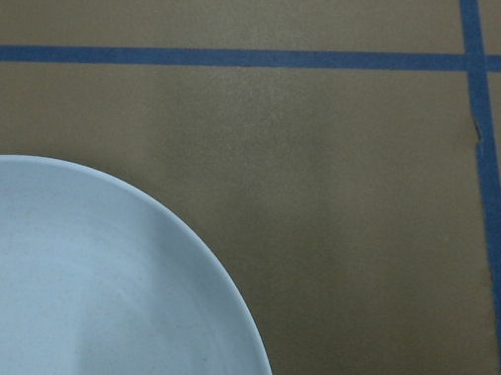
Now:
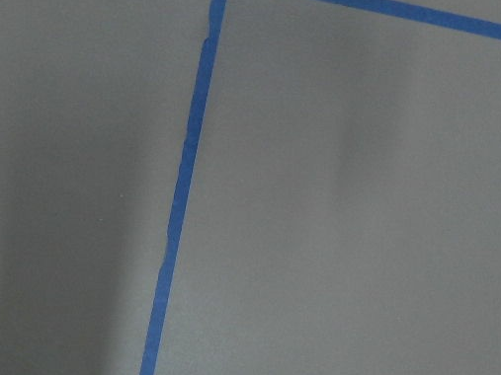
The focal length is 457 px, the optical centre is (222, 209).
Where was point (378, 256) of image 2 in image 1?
out of view
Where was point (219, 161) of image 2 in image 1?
out of view
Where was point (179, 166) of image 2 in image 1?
[500, 327]
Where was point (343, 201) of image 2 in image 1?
out of view
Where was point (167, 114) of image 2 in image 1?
[459, 251]
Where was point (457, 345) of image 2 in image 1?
out of view
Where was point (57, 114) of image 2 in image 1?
[299, 276]
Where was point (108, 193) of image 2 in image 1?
out of view
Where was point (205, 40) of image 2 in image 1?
[481, 144]
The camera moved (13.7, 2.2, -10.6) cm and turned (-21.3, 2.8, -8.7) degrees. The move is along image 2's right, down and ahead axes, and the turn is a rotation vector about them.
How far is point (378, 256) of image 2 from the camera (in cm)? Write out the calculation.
Match in image 1: out of view, so can't triangulate
Depth by eye ~ 32.7 cm
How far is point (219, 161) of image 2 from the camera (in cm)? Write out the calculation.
Match in image 1: out of view, so can't triangulate
Depth by eye ~ 31.8 cm
